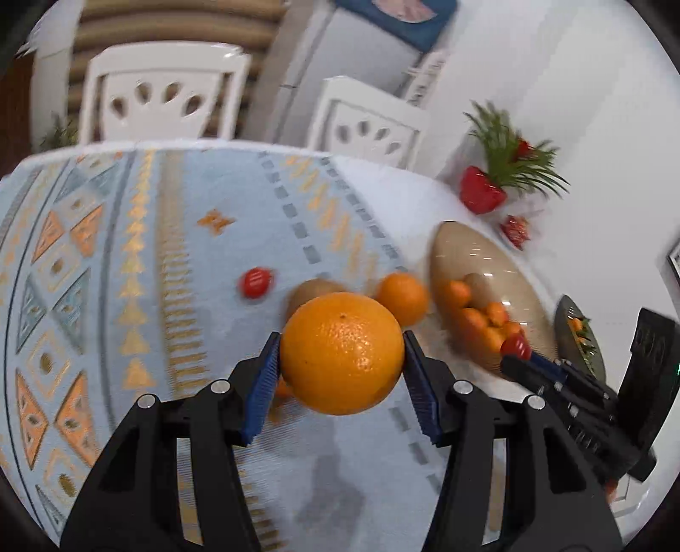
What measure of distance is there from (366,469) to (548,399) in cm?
14.8

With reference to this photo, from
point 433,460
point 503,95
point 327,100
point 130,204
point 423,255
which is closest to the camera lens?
point 433,460

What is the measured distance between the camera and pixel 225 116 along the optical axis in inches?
17.79

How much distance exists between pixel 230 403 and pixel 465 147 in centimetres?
87.1

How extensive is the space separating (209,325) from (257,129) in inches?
45.53

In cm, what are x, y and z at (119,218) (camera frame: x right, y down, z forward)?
(-24.5, -6.0, 21.0)

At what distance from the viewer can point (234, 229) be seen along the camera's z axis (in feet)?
0.905

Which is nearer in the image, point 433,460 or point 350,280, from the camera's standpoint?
point 433,460

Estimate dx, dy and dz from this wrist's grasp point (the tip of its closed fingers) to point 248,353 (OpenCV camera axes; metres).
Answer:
(-0.074, 0.031, 0.067)

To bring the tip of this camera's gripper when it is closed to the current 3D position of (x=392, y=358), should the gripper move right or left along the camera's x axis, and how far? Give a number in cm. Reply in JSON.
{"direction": "right", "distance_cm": 2.1}

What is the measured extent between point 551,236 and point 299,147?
1.052 m

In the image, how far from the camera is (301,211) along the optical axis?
13.71 inches

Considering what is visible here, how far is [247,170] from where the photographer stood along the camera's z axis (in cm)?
36.1

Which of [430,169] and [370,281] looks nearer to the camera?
[370,281]

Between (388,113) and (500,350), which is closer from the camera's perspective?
(500,350)

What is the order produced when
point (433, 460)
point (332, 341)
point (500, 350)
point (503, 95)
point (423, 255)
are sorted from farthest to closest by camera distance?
point (503, 95)
point (423, 255)
point (433, 460)
point (500, 350)
point (332, 341)

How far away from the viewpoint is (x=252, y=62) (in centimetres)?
110.0

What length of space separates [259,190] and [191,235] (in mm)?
128

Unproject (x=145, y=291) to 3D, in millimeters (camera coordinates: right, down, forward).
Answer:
(-171, 16, 185)

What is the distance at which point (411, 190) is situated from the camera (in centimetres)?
58.5

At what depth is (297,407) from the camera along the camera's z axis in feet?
0.607

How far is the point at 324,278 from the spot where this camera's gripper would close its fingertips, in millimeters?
160

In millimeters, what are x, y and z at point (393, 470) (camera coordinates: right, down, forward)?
(45, 168, 174)

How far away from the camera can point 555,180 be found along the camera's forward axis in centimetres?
57.7

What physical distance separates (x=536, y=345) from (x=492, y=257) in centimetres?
17.2

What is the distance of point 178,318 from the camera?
0.187 meters

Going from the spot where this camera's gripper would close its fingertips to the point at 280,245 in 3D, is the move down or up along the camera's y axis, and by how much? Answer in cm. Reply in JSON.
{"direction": "up", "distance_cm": 6.6}
